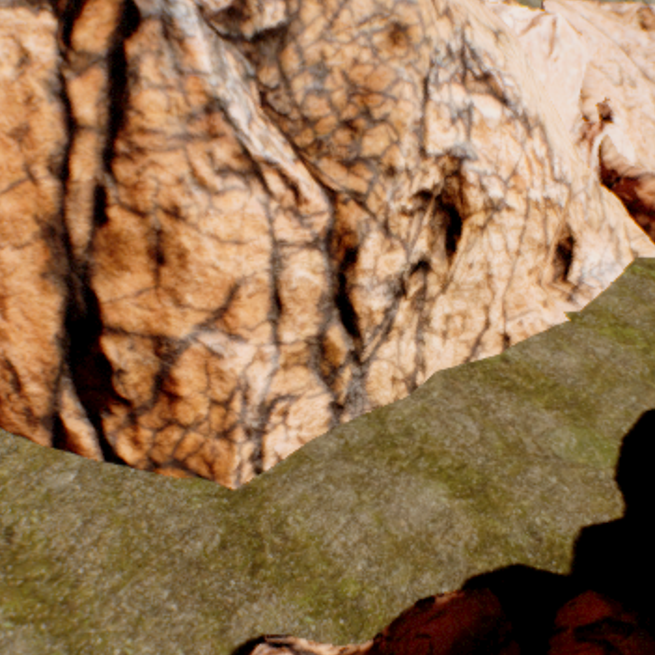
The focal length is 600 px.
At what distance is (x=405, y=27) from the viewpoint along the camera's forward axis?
35.0ft

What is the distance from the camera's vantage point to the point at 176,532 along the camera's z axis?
10.1m

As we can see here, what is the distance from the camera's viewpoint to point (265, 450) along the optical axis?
10894 millimetres

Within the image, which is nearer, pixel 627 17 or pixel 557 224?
pixel 557 224

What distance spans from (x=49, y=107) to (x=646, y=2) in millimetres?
25529

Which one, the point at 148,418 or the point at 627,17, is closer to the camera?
the point at 148,418

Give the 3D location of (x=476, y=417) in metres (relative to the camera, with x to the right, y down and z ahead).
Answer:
(3.03, 1.82, 11.60)

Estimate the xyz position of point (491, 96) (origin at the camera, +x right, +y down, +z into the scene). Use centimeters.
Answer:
(312, -429, 1127)

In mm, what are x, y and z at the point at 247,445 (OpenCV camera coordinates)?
(-1341, 2096, 10698)

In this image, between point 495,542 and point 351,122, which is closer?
point 495,542

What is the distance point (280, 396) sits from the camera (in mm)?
10889

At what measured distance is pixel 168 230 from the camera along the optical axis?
10238 millimetres

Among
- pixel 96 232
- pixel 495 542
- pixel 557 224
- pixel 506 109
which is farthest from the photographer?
pixel 557 224

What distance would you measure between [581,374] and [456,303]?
3.26 metres

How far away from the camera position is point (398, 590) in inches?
355

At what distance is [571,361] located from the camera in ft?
41.5

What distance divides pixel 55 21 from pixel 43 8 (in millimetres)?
234

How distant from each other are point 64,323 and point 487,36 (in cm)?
933

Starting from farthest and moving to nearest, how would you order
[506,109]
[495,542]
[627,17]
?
[627,17]
[506,109]
[495,542]

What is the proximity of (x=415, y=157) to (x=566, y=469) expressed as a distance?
631 cm

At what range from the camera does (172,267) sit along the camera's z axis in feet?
33.9

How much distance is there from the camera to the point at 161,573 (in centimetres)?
959

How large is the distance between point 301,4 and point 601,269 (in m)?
9.21
